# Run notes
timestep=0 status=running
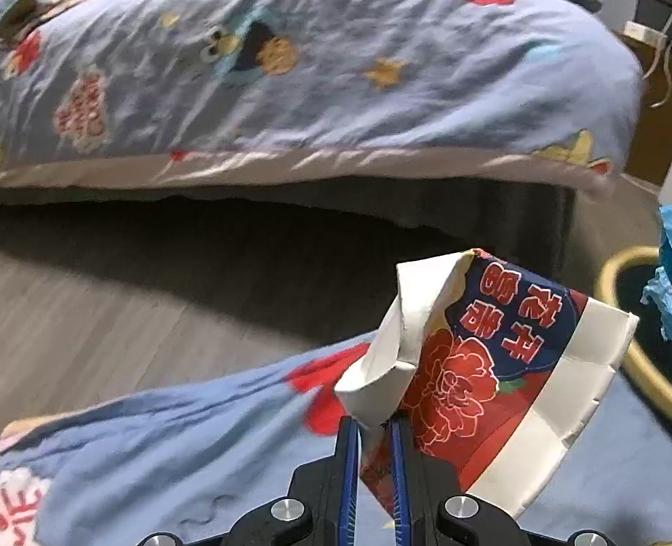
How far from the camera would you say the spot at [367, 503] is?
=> about 22.7 cm
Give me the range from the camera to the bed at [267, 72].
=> about 51.4 cm
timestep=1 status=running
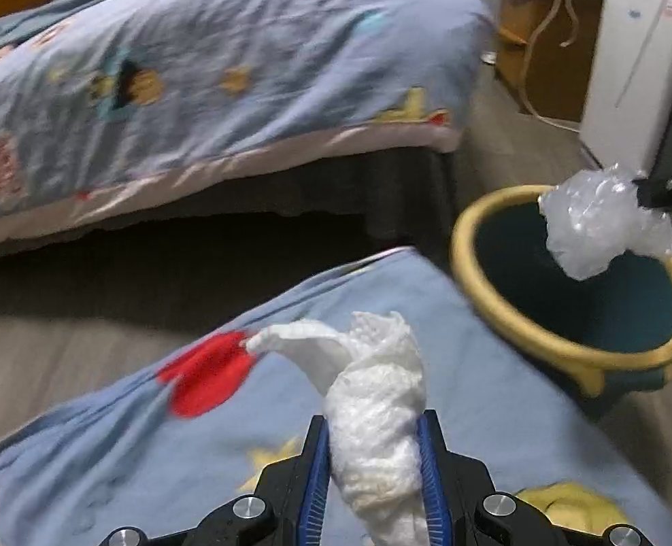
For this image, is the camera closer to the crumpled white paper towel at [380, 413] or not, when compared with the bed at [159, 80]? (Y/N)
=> Y
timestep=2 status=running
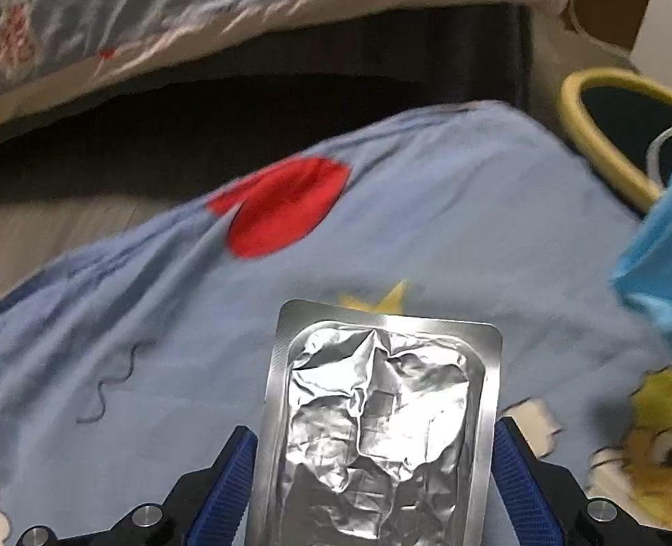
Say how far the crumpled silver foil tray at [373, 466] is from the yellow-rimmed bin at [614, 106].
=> about 45.2 cm
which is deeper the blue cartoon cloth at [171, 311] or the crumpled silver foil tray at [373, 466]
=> the blue cartoon cloth
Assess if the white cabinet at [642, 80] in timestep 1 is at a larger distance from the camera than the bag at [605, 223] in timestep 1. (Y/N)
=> Y
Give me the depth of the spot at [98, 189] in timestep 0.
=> about 72.5 cm
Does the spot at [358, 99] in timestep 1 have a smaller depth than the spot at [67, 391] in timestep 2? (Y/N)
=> N
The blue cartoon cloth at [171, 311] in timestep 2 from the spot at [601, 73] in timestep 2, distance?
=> about 44.1 cm
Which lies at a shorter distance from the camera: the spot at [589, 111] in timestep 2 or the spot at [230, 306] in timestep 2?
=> the spot at [230, 306] in timestep 2
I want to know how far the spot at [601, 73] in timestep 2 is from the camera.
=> about 33.3 cm
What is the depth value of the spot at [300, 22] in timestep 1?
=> about 44.3 cm
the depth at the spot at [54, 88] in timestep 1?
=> about 53.7 cm
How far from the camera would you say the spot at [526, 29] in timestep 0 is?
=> about 37.9 cm
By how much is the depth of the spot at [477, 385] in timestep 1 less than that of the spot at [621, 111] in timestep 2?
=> 6.6 cm
